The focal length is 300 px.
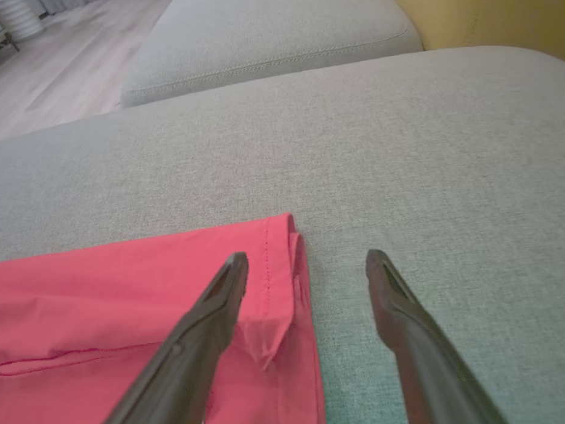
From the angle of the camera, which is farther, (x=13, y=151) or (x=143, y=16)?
(x=143, y=16)

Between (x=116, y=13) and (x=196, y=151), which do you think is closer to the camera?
(x=196, y=151)

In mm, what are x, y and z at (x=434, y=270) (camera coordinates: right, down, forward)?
(87, 33, 162)

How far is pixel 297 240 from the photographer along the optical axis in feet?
0.573

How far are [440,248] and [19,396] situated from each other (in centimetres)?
24.8

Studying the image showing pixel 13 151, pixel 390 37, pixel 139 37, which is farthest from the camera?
pixel 139 37

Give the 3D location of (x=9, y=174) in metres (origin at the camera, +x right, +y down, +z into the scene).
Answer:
(-0.281, -0.038, 0.318)

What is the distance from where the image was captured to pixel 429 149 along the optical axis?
0.736 ft

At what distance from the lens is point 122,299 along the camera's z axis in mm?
176

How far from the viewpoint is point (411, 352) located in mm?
67

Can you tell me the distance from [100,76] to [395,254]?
1.915 m

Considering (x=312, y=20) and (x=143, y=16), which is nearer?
(x=312, y=20)

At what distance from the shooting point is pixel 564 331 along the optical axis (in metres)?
0.130

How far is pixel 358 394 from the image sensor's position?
13.2 cm

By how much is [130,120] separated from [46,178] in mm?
105

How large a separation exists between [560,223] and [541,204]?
16 millimetres

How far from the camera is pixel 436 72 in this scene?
307mm

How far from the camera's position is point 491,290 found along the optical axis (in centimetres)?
14.9

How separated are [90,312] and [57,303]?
0.028m

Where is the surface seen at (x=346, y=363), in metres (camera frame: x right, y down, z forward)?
(0.032, 0.076, 0.141)

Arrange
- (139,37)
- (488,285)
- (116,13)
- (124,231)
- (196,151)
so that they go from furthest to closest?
(116,13) → (139,37) → (196,151) → (124,231) → (488,285)

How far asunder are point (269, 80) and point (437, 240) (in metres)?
0.289

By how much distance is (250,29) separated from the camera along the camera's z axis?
541mm
